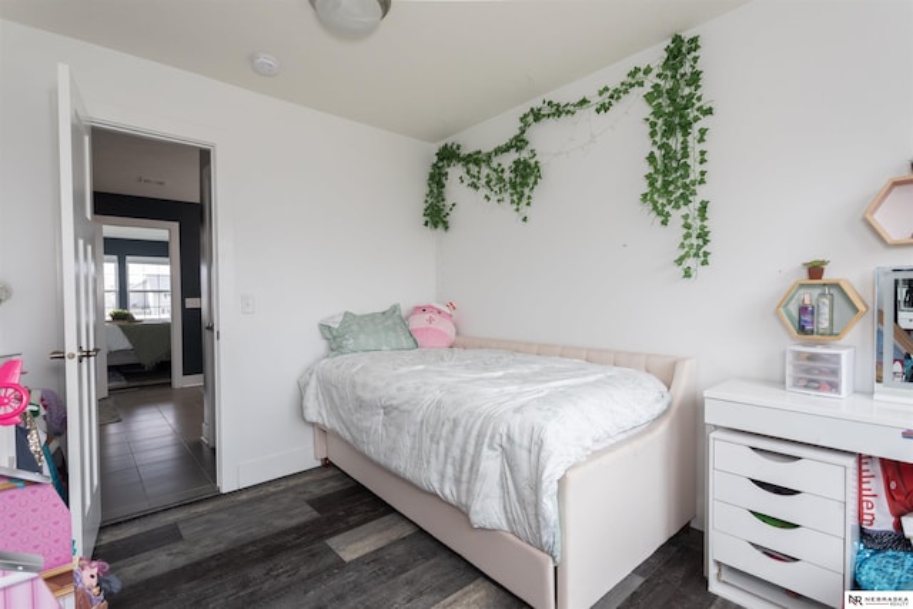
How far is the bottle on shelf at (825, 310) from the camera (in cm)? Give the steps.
Edges: (824, 284), (824, 336)
Actual span ≈ 20.9 cm
Apparent span = 336 - 284 = 52 px
Focal length ≈ 430 px
Depth = focal length · actual span / apparent span = 430 · 20.9 / 52 = 172.8 cm
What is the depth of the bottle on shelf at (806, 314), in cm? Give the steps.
Edges: (806, 292), (806, 335)
Actual span ≈ 17.5 cm
Apparent span = 335 - 292 = 43 px
Depth = focal length · actual span / apparent span = 430 · 17.5 / 43 = 175.0 cm
